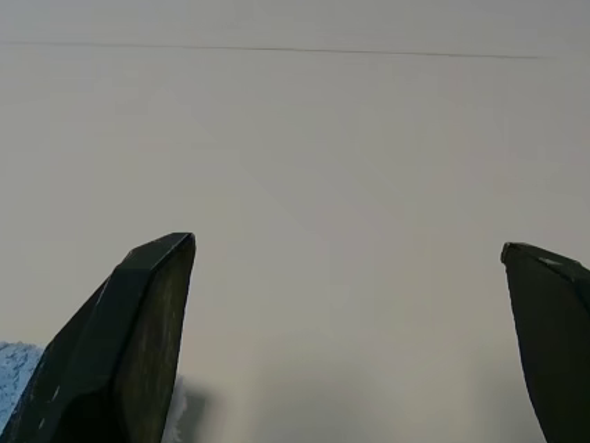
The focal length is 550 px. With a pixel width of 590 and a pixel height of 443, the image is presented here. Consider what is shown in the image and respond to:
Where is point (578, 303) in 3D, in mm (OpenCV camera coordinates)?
(49, 14, 92)

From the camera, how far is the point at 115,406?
0.07m

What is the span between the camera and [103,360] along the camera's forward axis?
0.08m

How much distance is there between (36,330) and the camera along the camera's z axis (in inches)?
7.66

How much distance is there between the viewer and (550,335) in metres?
0.10

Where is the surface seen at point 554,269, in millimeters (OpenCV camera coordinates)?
(49, 9, 101)

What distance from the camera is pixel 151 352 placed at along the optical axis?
0.09 meters

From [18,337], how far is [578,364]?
0.18 meters

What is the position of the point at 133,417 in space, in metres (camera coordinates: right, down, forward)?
(-0.024, 0.029, 0.081)

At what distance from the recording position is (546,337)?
102 millimetres

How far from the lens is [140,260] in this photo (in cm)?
9.8

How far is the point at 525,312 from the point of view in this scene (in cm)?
11.1

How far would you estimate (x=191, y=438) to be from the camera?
0.18m
